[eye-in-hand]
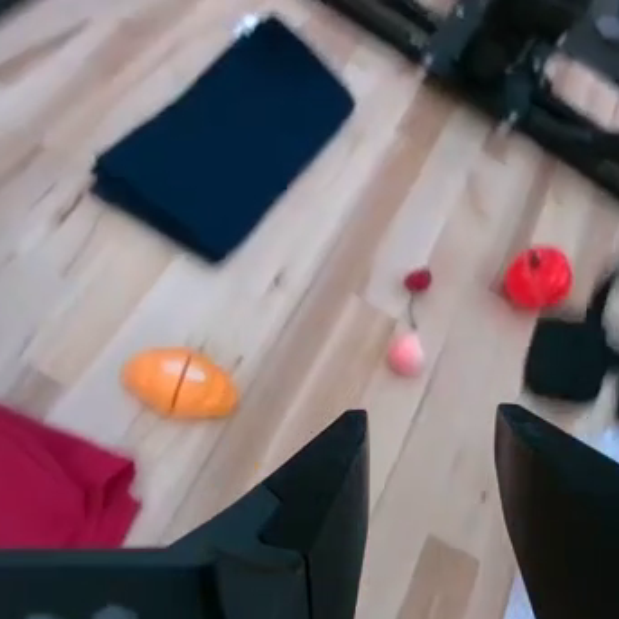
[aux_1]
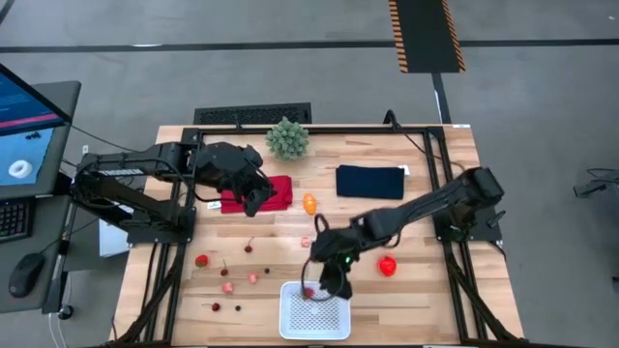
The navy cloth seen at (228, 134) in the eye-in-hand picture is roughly 11.6 cm across.
